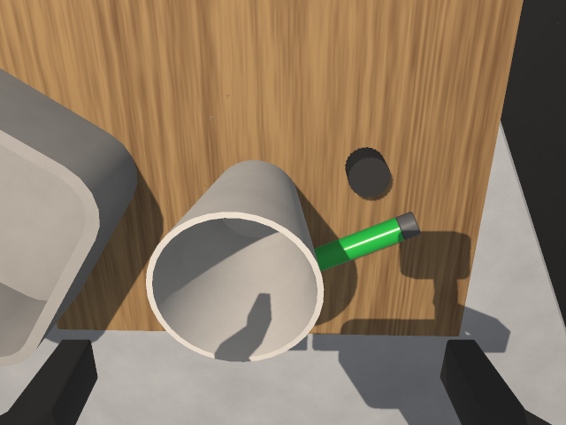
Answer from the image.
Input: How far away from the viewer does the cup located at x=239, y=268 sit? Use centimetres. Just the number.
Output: 29.8
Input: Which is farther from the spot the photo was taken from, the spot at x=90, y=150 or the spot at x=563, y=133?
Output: spot at x=563, y=133
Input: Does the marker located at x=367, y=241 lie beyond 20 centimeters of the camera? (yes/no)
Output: Yes
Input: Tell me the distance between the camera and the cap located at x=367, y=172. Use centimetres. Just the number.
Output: 28.7
